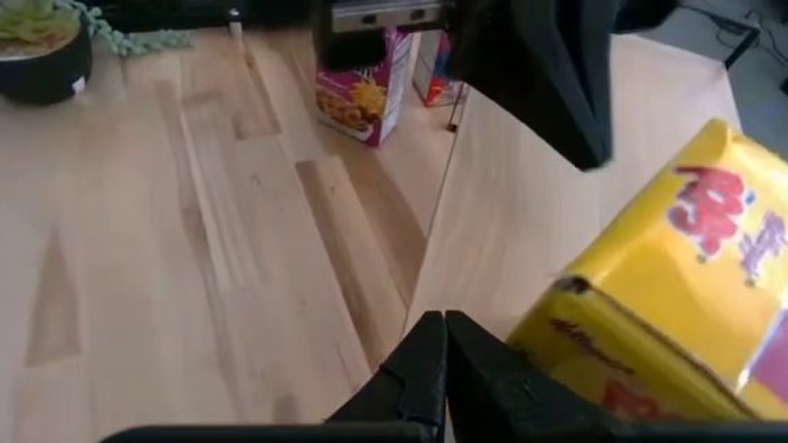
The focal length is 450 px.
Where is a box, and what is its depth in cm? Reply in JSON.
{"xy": [358, 95], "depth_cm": 41.3}
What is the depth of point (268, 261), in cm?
36.8
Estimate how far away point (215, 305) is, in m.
0.34
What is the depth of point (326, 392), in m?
0.32
